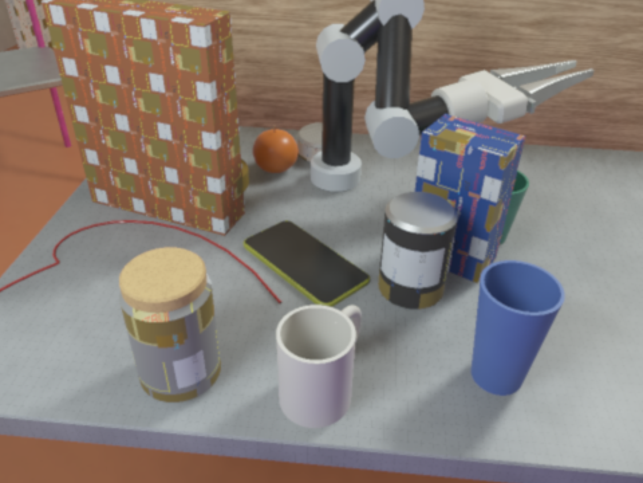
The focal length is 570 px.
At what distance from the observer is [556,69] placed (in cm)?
77.2

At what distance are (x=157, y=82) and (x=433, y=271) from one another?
0.362m

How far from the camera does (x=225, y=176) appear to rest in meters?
0.689

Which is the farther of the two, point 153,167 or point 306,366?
point 153,167

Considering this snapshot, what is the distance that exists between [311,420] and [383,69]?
1.347ft

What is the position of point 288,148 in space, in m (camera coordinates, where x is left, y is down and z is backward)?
(0.047, -0.133, -0.819)

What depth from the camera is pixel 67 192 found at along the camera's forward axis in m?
2.343

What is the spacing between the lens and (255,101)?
112.5 cm

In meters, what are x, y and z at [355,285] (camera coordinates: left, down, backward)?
(-0.038, 0.048, -0.643)

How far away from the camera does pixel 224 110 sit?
0.648 m

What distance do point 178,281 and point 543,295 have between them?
12.43 inches

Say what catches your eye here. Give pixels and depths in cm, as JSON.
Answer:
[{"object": "phone", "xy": [307, 263], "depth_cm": 67.2}, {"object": "box", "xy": [470, 184], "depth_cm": 59.9}]

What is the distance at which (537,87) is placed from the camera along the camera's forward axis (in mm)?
712

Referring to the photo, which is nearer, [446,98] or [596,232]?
[446,98]

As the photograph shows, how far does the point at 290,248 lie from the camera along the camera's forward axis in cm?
69.4

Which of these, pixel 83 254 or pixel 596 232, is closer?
pixel 83 254

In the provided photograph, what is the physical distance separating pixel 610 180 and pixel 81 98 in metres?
0.744

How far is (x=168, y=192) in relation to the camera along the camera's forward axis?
0.719m
